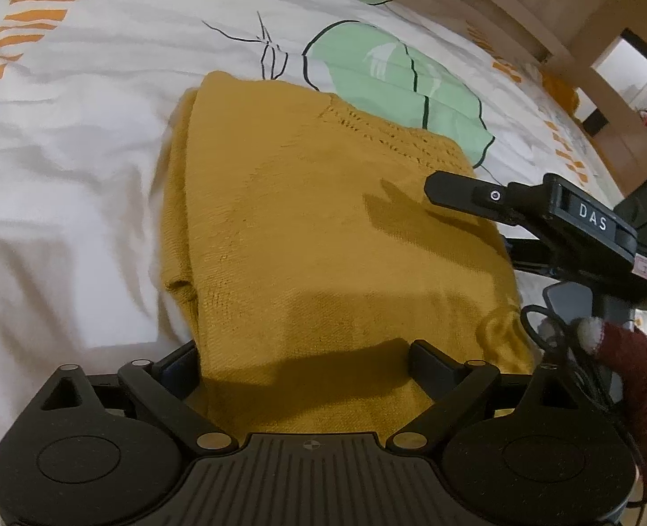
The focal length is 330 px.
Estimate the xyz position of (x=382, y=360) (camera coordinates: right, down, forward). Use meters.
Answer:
(0.025, 0.040, 0.132)

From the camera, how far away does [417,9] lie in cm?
59.0

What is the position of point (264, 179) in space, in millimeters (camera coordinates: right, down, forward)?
(-27, -39, 148)

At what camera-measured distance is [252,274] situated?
0.414ft

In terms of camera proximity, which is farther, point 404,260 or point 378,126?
point 378,126

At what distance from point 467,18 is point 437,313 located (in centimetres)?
106.3

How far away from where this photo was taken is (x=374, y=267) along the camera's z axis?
14.3cm

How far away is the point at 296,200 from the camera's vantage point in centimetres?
14.9

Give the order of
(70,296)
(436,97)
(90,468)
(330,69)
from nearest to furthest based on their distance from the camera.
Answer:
(90,468)
(70,296)
(330,69)
(436,97)

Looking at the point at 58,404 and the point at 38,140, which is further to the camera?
the point at 38,140

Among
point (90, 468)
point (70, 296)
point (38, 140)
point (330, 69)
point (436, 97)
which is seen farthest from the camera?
point (436, 97)

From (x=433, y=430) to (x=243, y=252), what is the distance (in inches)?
3.75

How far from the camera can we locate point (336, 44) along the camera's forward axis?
30.7cm

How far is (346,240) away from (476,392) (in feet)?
0.284

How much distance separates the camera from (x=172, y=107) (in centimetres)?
18.2

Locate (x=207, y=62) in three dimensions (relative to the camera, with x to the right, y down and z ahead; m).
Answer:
(-0.093, -0.165, 0.224)

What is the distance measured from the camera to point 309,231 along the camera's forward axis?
0.465ft

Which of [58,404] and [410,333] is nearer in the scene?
[58,404]

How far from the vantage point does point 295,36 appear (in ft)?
0.963

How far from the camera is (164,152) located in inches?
6.54

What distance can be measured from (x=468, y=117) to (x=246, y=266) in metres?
0.346

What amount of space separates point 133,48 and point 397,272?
0.263m

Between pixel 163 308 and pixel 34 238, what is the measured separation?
72mm
